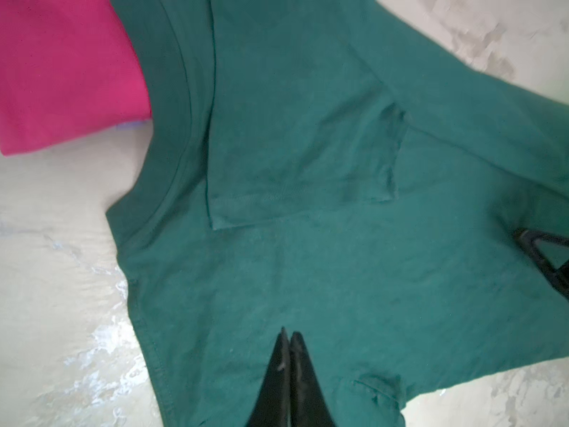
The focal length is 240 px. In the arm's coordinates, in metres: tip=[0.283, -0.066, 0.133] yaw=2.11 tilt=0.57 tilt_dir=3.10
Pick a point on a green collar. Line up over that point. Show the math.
Green collar: pixel (167, 110)
Spot straight below the gripper: (240, 270)
Gap right in the picture ≈ -0.053 m
Gap up in the picture ≈ 0.111 m
Picture right, in the arm's axes = (cos(yaw), sin(yaw)) = (cos(2.11), sin(2.11)) = (-0.513, 0.858)
Picture up, in the arm's axes = (-sin(yaw), cos(yaw)) = (-0.858, -0.513)
Move = gap right × picture right + gap up × picture up = -0.053 × (-0.513, 0.858) + 0.111 × (-0.858, -0.513) = (-0.068, -0.102) m
Target = tip + move = (0.283, -0.066) + (-0.068, -0.102) = (0.215, -0.168) m
Length of the move = √((-0.068)² + (-0.102)²) = 0.123 m
Lined up already (within 0.02 m)? 0.123 ≥ 0.02, so no
